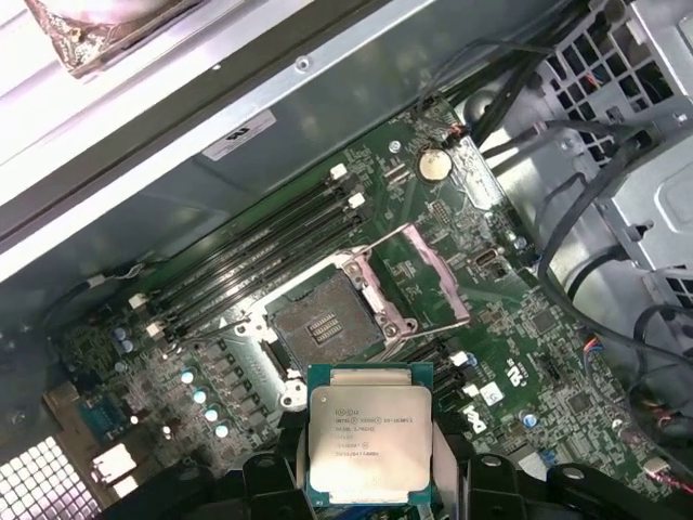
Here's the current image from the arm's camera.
Distance (the cpu located at (368, 434), the socket located at (322, 323)): 0.136 meters.
pixel (591, 426) to pixel (27, 413) straight line: 0.337 meters.
range delta the socket located at (322, 323) minus the cpu located at (368, 434): 0.132 meters.
pixel (121, 360) distance from pixel (275, 488): 0.233 meters.
pixel (546, 114) / pixel (518, 261) distance: 0.104 meters.
measured depth of pixel (518, 261): 0.277 meters.
pixel (661, 108) or pixel (546, 114) in front: Pixel (661, 108).
